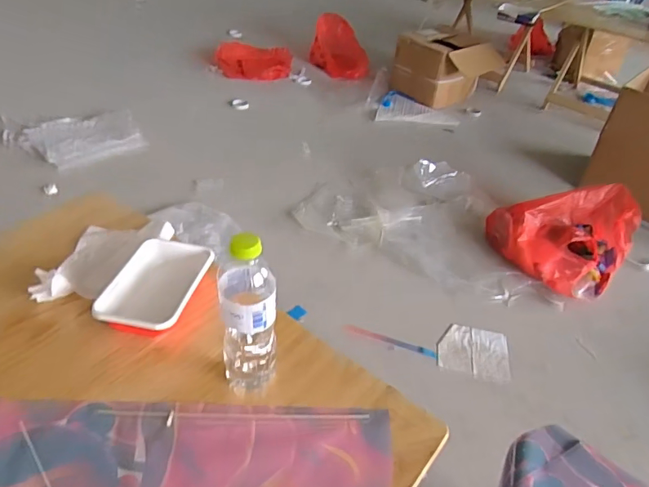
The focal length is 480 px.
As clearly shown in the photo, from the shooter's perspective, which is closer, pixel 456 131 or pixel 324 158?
pixel 324 158

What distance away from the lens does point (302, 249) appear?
68.16 inches

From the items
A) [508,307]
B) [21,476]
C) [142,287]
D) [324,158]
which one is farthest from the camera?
[324,158]

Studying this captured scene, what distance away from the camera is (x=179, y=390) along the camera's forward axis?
2.142ft

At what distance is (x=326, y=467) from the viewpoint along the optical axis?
1.881ft

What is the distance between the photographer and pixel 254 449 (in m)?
0.58

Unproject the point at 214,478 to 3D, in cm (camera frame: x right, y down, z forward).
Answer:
(-12.4, 26.5, 55.4)

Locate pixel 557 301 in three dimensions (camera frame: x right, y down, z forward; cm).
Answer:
(77.0, 19.0, 153.0)

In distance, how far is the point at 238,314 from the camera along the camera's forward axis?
54.7 centimetres

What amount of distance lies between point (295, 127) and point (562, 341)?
1637 mm

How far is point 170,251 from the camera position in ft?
2.61

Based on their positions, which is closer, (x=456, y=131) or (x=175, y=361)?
(x=175, y=361)

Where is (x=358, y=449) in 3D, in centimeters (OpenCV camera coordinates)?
(4.3, 25.5, 59.4)

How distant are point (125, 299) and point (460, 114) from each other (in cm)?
237.7

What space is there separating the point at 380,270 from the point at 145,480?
4.059 feet

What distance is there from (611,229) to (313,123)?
151.1 centimetres

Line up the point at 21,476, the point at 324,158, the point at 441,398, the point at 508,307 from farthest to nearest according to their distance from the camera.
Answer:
the point at 324,158 > the point at 508,307 > the point at 441,398 > the point at 21,476

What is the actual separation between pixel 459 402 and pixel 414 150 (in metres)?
1.44

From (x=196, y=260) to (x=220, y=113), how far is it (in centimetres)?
190.6

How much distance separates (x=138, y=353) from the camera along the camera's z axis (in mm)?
691

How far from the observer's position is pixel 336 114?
2.62 metres

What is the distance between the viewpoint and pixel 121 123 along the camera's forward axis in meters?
2.32

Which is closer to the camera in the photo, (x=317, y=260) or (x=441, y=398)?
(x=441, y=398)
